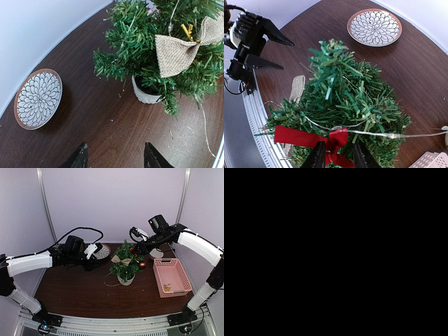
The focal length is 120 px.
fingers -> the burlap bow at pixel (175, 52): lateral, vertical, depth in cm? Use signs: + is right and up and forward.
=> 5.5, 7.6, 4.1
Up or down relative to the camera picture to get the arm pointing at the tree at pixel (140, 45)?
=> up
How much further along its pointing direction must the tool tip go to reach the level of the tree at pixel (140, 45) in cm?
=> 6.6
